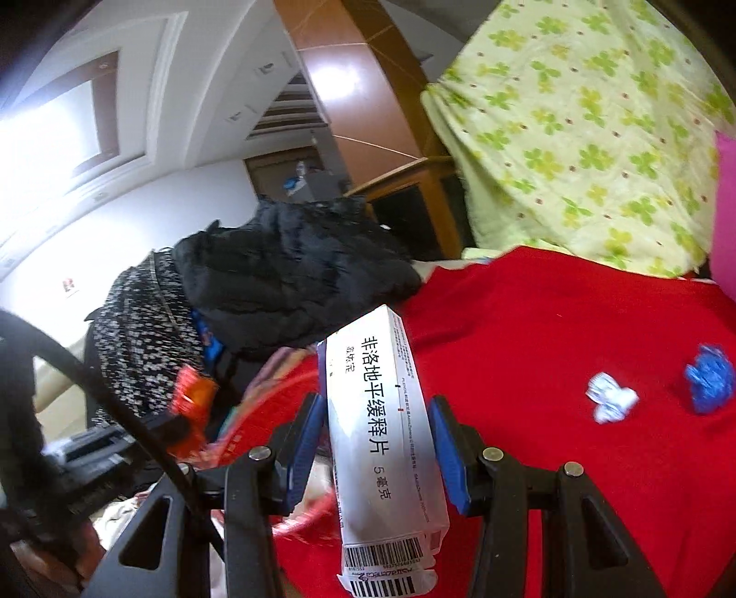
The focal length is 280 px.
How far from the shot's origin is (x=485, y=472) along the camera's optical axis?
0.074 meters

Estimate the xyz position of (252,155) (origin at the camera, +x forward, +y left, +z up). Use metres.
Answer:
(3.986, 2.106, 2.966)

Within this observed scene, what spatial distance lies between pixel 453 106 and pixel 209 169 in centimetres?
425.2

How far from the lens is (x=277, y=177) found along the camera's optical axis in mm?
4262

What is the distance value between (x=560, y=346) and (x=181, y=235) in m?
4.389

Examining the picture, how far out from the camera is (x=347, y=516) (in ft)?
0.283

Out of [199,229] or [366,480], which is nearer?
[366,480]

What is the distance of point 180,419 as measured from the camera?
0.507ft

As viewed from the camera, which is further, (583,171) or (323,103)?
(323,103)

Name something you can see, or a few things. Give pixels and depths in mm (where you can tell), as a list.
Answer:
- white crumpled scrap [610, 400]: 248 mm
- blue crumpled wrapper [709, 377]
- white medicine box [382, 428]: 103 mm

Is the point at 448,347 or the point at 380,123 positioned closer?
the point at 448,347

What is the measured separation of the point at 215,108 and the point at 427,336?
3.521 meters

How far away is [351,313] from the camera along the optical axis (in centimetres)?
66.4

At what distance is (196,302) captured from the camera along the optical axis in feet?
1.824

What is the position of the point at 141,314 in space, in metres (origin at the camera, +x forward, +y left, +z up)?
(0.491, 0.533, 0.023)

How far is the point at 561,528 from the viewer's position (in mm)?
46

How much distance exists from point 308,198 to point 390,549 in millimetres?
4786

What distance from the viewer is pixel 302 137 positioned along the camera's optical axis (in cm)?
426.8
